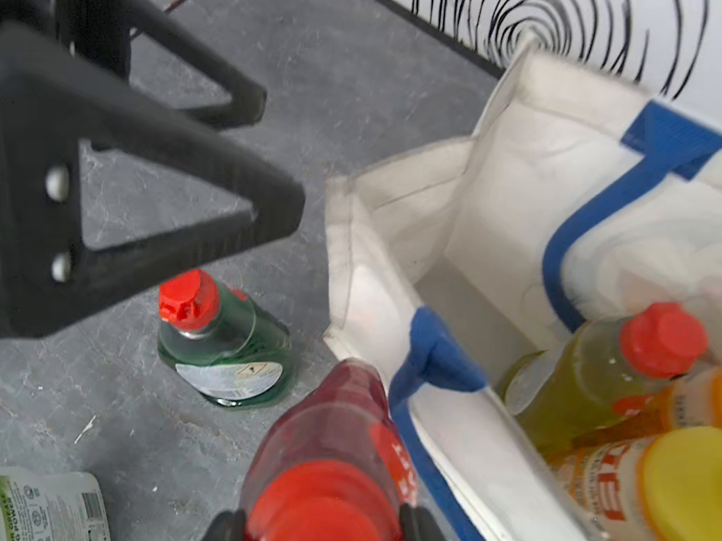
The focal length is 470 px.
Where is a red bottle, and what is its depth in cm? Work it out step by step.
Location: (330, 481)
Endpoints: (247, 522), (398, 522)
Apparent size = 398 - 247 = 151 px
Physical size ≈ 2.7 cm
Distance = focal length · physical size / apparent size = 470 · 2.7 / 151 = 8.4 cm
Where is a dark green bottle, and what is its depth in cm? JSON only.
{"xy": [224, 345], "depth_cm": 26.7}
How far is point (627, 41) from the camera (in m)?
0.459
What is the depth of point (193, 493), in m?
0.385
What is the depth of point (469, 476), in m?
0.288
